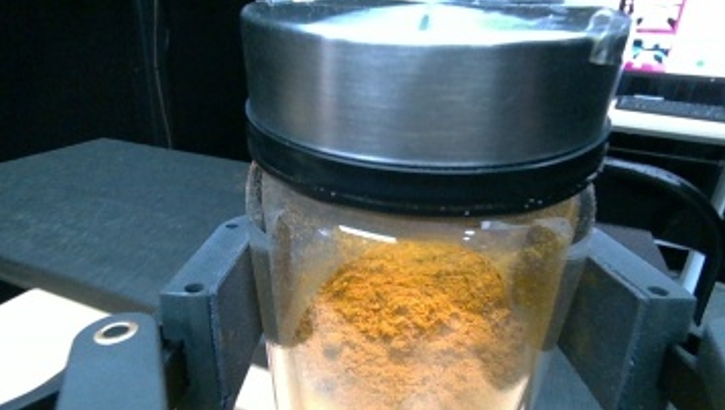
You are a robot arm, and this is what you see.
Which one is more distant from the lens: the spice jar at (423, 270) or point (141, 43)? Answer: point (141, 43)
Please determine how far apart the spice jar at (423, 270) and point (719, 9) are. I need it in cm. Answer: 173.0
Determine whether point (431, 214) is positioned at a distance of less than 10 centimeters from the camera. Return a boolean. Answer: true
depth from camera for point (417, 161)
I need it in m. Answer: 0.060
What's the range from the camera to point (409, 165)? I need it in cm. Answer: 6.1
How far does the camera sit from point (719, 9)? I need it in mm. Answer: 1303
